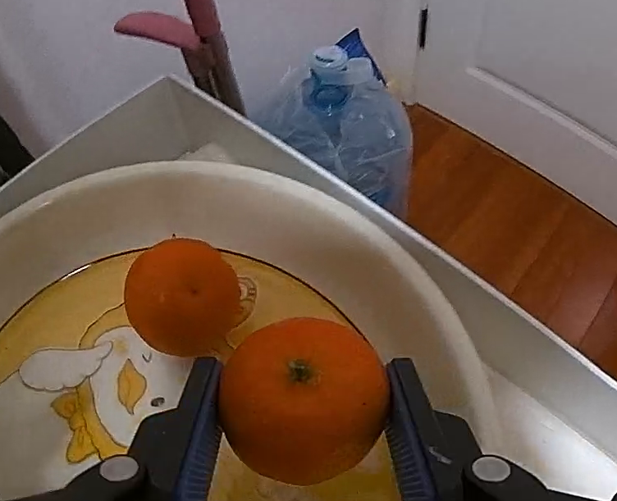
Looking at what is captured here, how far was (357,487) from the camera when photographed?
131 mm

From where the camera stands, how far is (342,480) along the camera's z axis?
0.434 feet

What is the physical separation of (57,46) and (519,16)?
2.799ft

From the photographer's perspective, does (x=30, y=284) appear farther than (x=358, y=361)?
Yes

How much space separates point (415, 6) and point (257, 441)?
1.147 meters

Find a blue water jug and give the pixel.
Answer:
(352, 130)

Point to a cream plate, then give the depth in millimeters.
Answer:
(430, 311), 133 millimeters

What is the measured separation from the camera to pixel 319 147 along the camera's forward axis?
727 mm

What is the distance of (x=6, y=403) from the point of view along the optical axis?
0.484 ft

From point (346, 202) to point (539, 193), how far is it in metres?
1.079

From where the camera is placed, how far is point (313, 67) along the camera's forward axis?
2.278 ft

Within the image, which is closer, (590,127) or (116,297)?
(116,297)

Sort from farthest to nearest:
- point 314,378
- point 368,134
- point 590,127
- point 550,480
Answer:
point 590,127 → point 368,134 → point 550,480 → point 314,378

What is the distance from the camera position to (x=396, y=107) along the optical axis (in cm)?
76.0

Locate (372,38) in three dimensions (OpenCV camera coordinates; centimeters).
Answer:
(14.4, -47.6, 104.6)

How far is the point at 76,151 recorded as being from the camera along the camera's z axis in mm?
181

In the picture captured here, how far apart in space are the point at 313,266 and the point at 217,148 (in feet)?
0.223

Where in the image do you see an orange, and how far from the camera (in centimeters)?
(304, 398), 9.4 centimeters

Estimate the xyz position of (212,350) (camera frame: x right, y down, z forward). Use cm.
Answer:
(-2.9, 3.1, 14.9)

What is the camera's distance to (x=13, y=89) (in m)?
0.568
